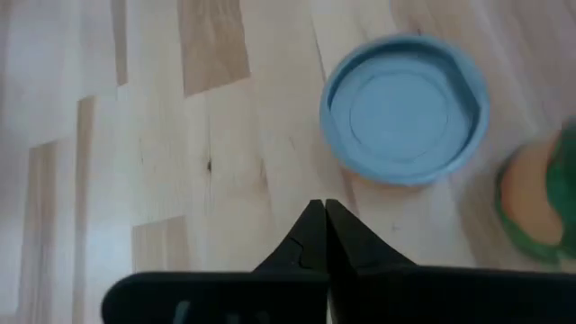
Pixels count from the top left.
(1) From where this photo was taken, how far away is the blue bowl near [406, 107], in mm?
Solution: 116 millimetres
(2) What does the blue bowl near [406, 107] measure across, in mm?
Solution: 63 millimetres
